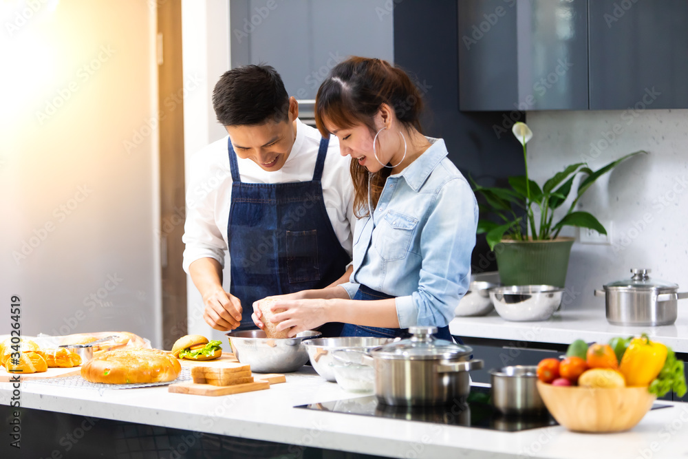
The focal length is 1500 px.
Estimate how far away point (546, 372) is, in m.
2.833
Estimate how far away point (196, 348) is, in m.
3.555
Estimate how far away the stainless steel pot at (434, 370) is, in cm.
298.6
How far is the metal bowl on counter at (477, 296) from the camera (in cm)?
446.4
